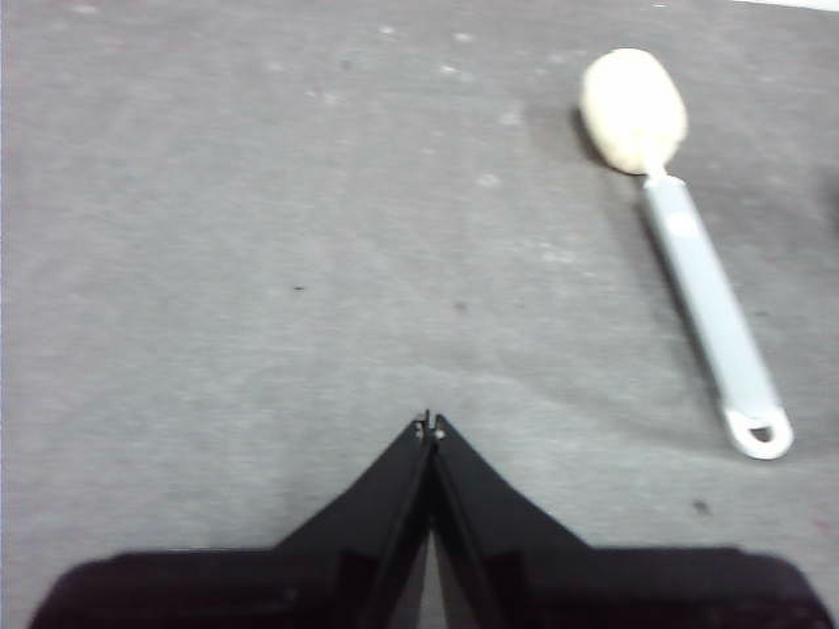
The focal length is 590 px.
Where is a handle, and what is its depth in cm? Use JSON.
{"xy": [750, 405], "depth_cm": 22.9}
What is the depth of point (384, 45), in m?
0.461
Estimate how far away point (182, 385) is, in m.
0.214
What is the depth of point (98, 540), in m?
0.172
